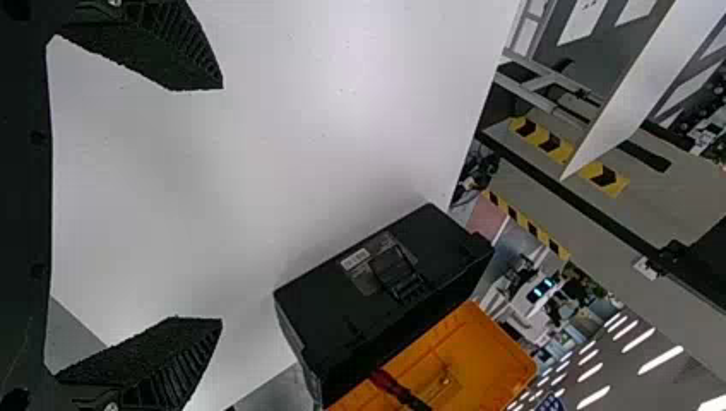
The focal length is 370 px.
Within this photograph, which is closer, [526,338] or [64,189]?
[64,189]

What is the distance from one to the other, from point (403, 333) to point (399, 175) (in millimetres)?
308

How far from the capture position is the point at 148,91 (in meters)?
0.274

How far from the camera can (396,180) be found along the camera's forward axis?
577mm

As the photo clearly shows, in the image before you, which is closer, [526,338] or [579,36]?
[579,36]

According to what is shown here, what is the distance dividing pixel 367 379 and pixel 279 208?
38.4 centimetres

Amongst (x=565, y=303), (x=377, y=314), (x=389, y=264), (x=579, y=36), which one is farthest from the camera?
(x=565, y=303)

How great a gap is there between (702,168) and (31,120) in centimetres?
304.4

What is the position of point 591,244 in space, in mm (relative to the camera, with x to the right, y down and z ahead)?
(1471, 259, 2375)

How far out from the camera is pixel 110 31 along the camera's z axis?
0.469 ft

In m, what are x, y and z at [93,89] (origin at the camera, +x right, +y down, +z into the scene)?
(-0.185, -0.078, 0.252)

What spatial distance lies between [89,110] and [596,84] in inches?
145.38

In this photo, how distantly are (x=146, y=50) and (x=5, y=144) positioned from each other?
0.278ft

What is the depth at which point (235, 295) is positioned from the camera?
1.653 feet

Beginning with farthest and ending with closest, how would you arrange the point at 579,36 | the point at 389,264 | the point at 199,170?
the point at 579,36
the point at 389,264
the point at 199,170

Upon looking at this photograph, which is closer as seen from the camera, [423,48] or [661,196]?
[423,48]

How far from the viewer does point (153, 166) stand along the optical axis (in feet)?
1.032

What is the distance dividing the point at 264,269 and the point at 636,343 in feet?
27.021

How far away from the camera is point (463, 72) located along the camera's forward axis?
504 mm

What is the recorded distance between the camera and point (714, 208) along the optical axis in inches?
82.06

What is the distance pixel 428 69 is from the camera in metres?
0.457

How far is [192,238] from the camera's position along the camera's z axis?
1.286 ft

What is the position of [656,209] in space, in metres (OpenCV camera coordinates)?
(1.694, 0.034, 2.123)
